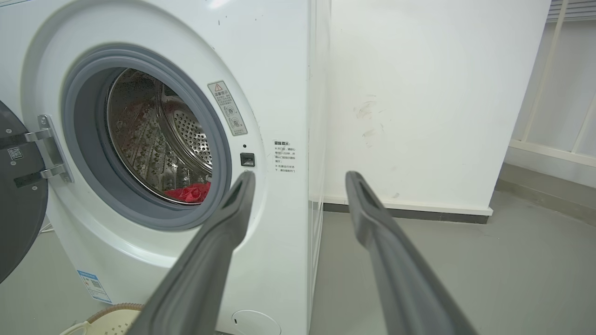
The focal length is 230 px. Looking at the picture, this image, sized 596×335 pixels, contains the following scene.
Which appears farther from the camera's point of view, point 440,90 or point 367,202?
point 440,90

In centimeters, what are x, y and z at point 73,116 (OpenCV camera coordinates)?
(-39.7, -8.5, 39.4)

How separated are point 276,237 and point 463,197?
0.868 metres

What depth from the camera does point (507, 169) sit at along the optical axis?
4.124ft

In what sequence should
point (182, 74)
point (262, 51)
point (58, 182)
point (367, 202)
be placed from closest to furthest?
point (367, 202), point (262, 51), point (182, 74), point (58, 182)

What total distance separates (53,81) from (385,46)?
854 millimetres

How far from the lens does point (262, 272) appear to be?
1.388 ft

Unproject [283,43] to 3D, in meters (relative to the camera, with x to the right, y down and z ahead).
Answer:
(-0.016, -0.141, 0.268)

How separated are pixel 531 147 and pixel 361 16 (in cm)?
117.3

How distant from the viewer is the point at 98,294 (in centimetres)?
58.0

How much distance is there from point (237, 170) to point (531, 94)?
1.510 m

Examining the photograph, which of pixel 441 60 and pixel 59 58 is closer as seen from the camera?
pixel 59 58

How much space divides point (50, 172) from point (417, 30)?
3.339ft

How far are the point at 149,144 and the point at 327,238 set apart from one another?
694 millimetres

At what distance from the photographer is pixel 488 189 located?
86.8 centimetres

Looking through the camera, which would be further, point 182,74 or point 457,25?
point 457,25

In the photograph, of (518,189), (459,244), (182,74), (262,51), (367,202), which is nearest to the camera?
(367,202)

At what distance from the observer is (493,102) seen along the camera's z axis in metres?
0.761

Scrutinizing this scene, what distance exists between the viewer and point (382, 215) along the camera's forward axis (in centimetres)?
8.6

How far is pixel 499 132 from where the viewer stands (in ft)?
2.597

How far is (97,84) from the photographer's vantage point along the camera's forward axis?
0.401 m

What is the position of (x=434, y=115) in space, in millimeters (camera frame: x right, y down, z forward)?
(489, -177, 815)

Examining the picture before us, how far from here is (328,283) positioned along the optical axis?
0.692m
